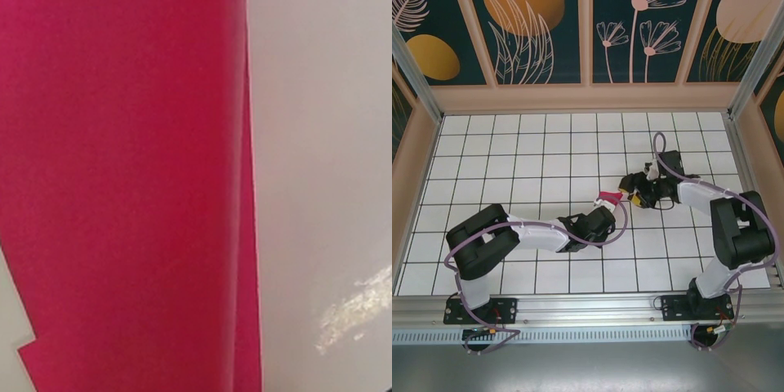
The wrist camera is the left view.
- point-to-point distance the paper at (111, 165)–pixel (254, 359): 4.2 cm
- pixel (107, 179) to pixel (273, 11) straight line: 4.5 cm
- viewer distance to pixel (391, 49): 11.4 cm
